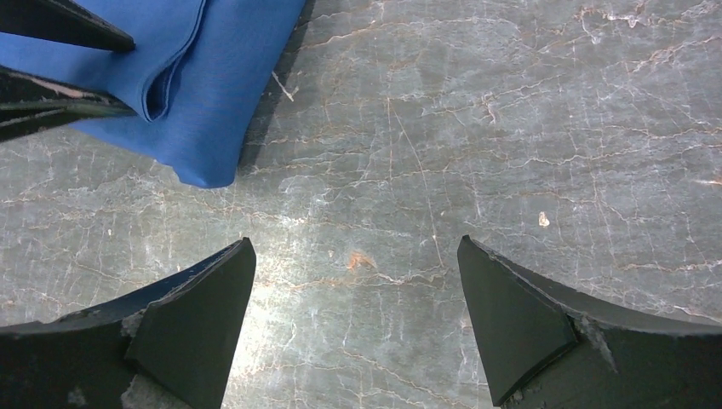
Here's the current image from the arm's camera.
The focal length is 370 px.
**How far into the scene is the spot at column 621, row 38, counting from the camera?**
24.6cm

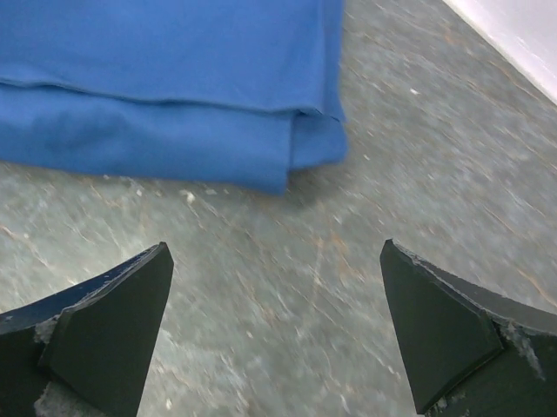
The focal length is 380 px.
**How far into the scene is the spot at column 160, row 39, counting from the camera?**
27.2cm

